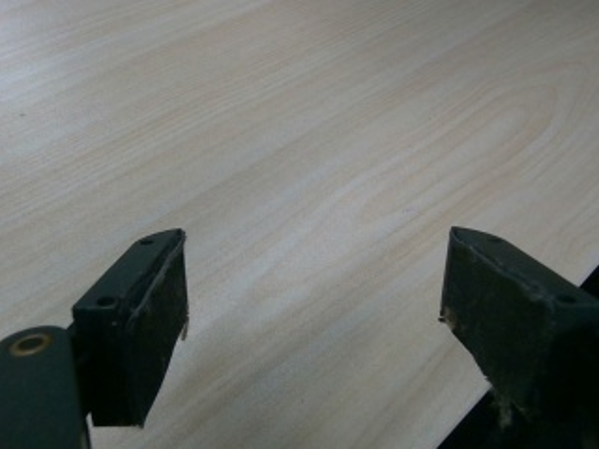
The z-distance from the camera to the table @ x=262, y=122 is 16.9 cm.
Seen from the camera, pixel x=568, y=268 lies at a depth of 15.0 cm.
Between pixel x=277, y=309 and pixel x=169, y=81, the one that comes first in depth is pixel x=277, y=309.
